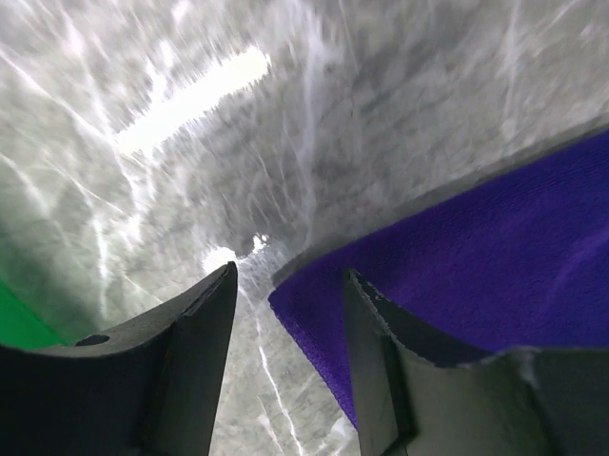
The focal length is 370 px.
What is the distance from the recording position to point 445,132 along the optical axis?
138mm

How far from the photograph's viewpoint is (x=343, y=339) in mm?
166

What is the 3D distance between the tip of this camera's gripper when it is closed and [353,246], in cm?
3.0

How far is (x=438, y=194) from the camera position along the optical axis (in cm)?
14.8

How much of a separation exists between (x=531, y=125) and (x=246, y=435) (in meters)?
0.210

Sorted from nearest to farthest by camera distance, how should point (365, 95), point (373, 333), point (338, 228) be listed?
point (373, 333) → point (365, 95) → point (338, 228)

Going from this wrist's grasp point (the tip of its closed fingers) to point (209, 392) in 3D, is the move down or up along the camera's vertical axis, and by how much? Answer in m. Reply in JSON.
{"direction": "down", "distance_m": 0.029}

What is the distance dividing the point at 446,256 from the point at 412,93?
6.7 centimetres

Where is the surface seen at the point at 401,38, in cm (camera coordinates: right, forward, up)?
(3.3, 12.4, 6.4)

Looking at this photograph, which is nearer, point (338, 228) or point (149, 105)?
point (149, 105)

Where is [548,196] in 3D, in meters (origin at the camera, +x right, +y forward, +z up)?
(0.095, 0.143, 0.013)

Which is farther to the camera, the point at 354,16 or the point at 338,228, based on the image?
the point at 338,228

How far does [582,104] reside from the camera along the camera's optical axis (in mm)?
133

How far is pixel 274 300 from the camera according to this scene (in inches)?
6.33

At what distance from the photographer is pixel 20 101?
0.131 m

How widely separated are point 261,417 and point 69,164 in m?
0.158

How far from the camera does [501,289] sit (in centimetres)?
16.1

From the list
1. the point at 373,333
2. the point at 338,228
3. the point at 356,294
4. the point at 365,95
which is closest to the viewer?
the point at 373,333

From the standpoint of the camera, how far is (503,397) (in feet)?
0.116

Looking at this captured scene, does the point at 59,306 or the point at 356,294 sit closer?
the point at 356,294

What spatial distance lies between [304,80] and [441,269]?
0.094m

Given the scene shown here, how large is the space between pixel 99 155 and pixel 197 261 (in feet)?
0.186

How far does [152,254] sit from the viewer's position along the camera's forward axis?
6.26 inches

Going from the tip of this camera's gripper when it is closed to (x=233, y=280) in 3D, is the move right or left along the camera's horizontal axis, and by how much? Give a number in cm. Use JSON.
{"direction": "left", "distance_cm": 2.0}

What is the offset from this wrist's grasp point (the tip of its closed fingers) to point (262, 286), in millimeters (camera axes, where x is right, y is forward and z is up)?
(-12, 18, -7)

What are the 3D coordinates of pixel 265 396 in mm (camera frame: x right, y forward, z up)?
(-20, 198, -89)
